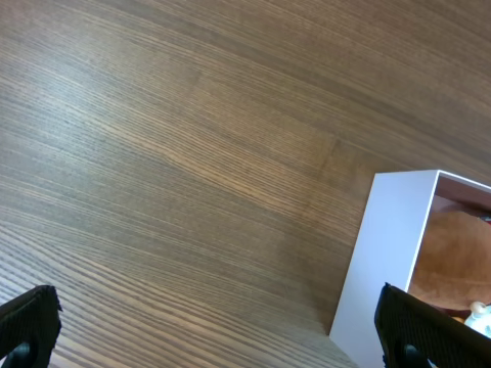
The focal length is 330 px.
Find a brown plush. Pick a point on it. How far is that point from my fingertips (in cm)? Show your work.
Where the fingertips would meet: at (216, 302), depth ~ 9.5 cm
Brown plush: at (465, 256), depth ~ 29.6 cm
Forward = object depth - fingertip depth = 29.6 - 9.5 = 20.1 cm
Right of the fingertips ~ 22.3 cm
Down from the fingertips ~ 3.1 cm
Distance = sqrt(forward**2 + right**2 + down**2) = sqrt(20.1**2 + 22.3**2 + 3.1**2) = 30.2 cm
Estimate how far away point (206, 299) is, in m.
0.345
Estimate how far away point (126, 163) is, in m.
0.336
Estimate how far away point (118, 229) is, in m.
0.334
